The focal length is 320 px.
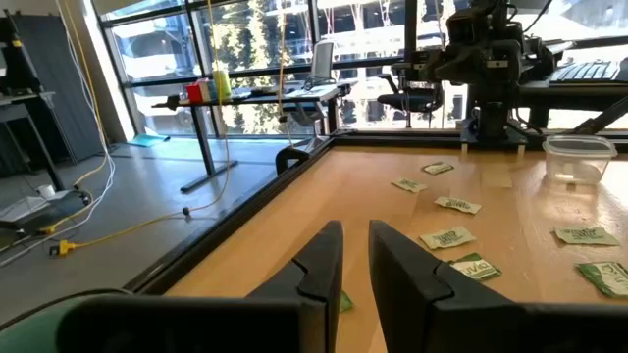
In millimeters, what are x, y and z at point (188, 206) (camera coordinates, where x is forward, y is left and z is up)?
(2521, 1018, -212)

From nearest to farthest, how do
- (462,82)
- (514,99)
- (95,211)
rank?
(462,82), (514,99), (95,211)

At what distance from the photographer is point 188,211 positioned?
2424 millimetres

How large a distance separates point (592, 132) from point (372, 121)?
273.1 centimetres

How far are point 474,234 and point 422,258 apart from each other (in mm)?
376

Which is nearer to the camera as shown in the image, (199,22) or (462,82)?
(462,82)

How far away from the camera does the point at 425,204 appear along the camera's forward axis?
1.615 feet

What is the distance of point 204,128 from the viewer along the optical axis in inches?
114.15

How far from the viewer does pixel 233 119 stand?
3.890 m

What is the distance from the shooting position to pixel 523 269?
0.336m

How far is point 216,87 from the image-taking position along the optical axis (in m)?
2.257

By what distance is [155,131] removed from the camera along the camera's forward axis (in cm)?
436.7

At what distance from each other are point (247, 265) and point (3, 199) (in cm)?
359.8

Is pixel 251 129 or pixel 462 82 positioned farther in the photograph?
pixel 251 129

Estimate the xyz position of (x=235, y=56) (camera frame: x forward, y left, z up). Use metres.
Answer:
(3.463, 0.886, 1.351)

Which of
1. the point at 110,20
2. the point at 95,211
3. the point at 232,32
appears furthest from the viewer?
the point at 110,20

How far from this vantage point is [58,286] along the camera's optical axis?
174.5cm

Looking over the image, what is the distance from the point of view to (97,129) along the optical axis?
3.958m

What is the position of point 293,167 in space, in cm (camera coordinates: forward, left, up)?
(66.1, 4.8, 2.6)

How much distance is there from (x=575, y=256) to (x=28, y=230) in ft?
10.285

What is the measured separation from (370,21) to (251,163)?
1.790 metres

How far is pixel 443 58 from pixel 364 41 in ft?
8.717

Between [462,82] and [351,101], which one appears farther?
[351,101]
